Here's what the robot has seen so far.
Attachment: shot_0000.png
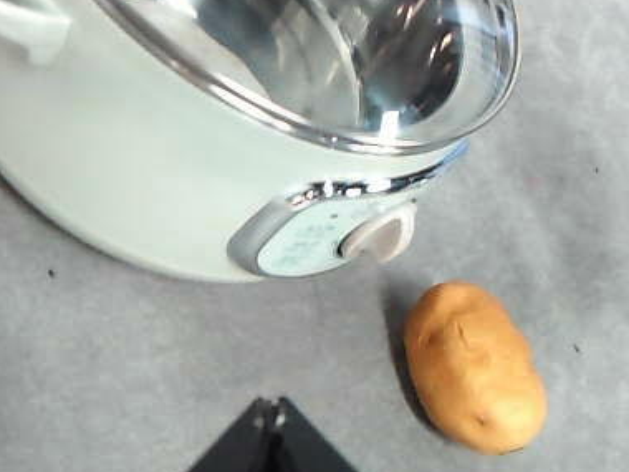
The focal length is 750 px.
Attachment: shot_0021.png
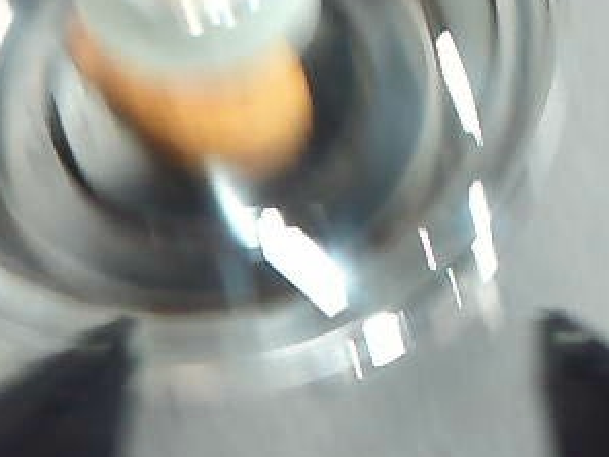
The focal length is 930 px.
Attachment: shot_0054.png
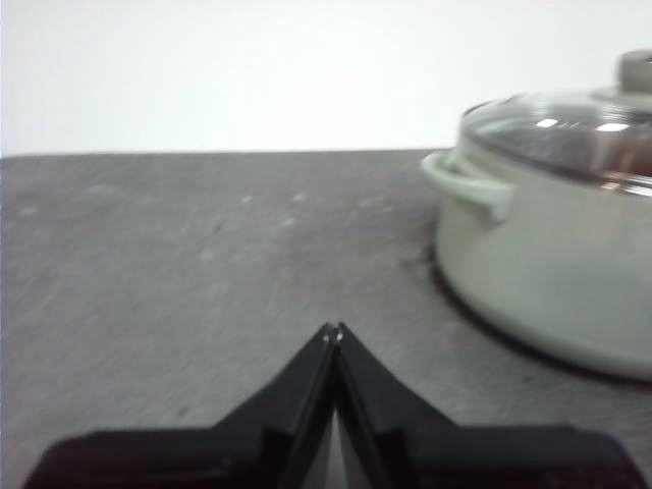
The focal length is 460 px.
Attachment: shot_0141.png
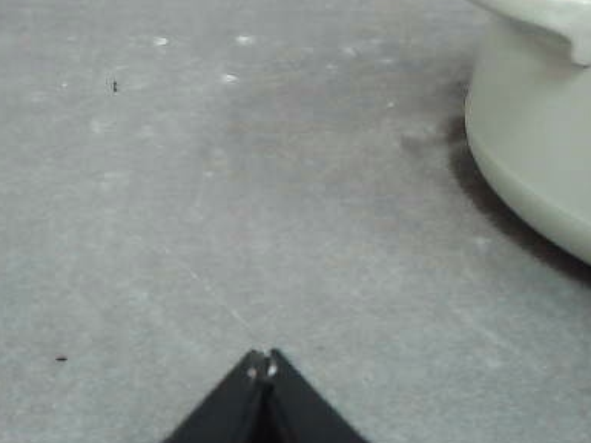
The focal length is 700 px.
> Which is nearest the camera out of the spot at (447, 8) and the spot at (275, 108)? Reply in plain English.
The spot at (275, 108) is nearer.
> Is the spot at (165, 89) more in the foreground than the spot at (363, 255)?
nope
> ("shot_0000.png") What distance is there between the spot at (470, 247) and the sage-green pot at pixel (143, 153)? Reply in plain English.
I'd say 11.3 in.
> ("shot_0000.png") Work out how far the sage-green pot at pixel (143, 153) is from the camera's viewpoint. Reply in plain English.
About 10.7 in from the camera.
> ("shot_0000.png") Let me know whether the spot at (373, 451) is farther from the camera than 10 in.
yep
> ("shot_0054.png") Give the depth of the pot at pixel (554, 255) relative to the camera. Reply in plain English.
Depth: 10.8 in.
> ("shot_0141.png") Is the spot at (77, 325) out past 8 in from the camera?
yep
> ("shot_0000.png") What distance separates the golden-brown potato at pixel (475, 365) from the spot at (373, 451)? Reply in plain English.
Best guess: 2.7 in.
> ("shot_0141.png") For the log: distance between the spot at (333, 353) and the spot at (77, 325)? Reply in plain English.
roughly 4.1 in
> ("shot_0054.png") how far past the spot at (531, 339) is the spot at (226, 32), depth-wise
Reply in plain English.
By about 13.8 in.
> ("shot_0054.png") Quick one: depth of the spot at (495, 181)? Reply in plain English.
The camera is 11.5 in from the spot at (495, 181).
